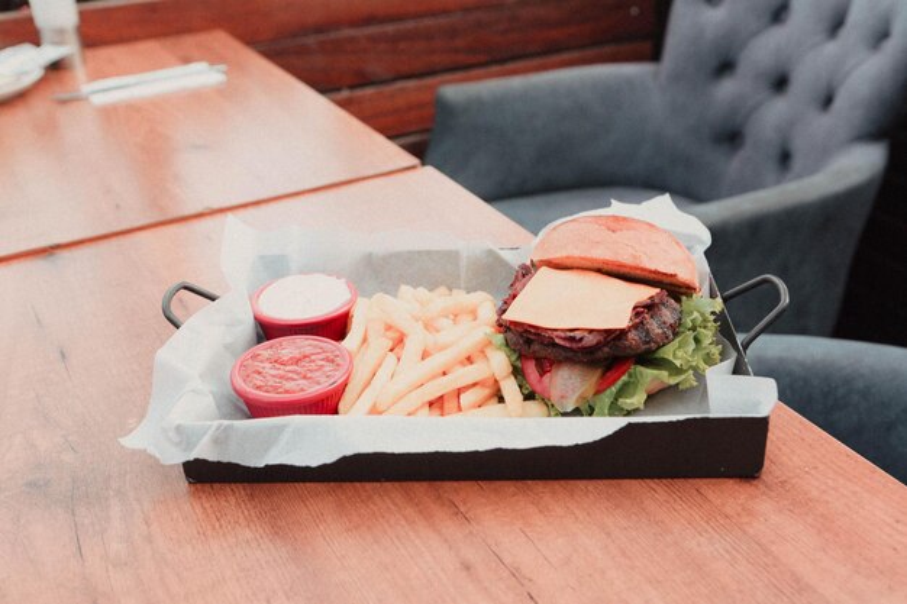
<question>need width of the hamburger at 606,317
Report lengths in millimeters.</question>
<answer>119 millimeters</answer>
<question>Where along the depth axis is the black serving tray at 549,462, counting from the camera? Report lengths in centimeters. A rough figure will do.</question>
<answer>79 centimeters</answer>
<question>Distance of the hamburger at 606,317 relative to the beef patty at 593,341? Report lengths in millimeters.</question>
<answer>17 millimeters</answer>
